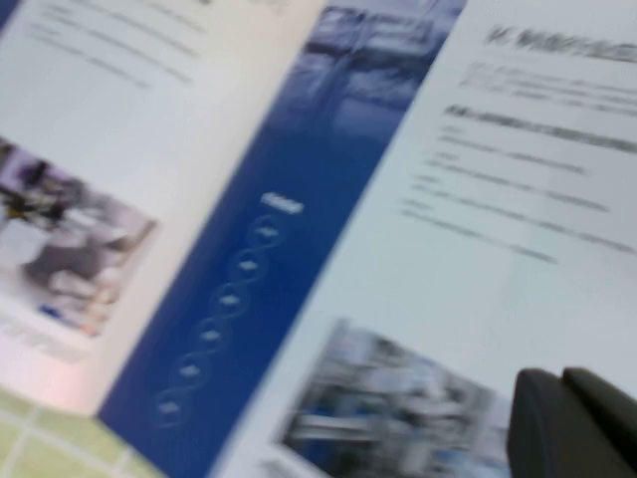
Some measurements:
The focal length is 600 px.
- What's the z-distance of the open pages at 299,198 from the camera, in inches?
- Roughly 11.5 inches.
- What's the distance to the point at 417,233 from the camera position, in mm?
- The point at 417,233 sits about 284 millimeters away.
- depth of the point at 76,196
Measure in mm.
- Maybe 299 millimeters.
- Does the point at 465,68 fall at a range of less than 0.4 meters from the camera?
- yes
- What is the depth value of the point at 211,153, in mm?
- Roughly 300 millimeters.
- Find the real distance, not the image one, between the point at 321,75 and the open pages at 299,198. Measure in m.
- That's roughly 0.065 meters.
